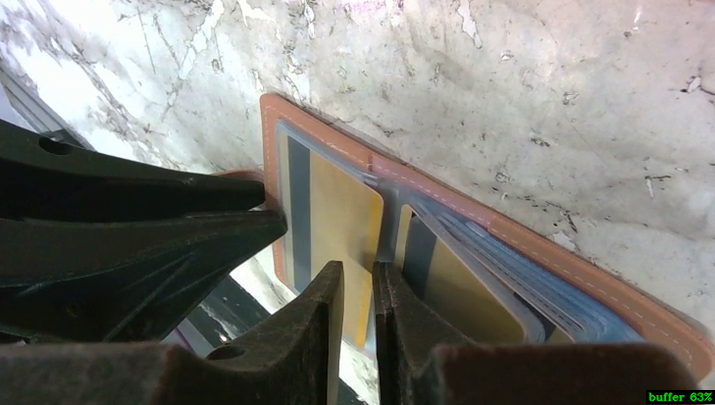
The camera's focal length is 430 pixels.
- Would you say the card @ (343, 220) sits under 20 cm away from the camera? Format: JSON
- {"answer": true}
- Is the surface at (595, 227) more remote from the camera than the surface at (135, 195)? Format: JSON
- {"answer": false}
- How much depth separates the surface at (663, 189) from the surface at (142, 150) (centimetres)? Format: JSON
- {"answer_cm": 21.7}
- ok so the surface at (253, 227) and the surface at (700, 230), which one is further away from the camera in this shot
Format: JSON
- {"answer": "surface at (253, 227)"}
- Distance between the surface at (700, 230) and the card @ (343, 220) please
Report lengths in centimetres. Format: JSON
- {"answer_cm": 10.6}
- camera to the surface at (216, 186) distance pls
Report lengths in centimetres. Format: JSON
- {"answer_cm": 17.6}
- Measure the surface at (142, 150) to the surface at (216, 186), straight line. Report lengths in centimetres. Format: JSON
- {"answer_cm": 15.7}
